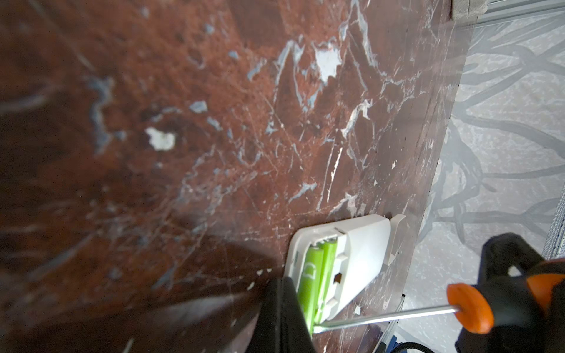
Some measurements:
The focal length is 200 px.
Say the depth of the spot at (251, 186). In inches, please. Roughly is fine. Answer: The depth is 3 inches.
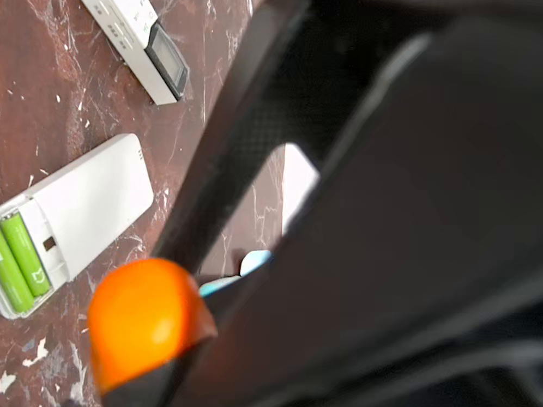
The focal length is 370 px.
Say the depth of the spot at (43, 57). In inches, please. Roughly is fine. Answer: The depth is 7 inches.
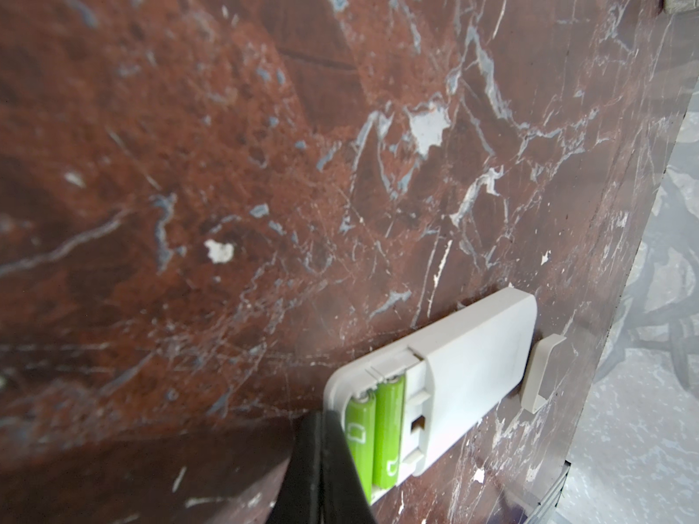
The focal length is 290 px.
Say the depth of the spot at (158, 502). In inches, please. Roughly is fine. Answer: The depth is 3 inches.
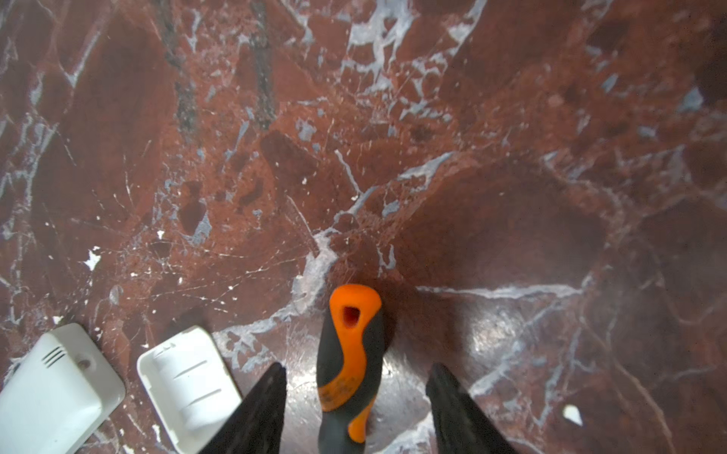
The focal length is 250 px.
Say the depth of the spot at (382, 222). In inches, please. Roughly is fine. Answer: The depth is 4 inches.
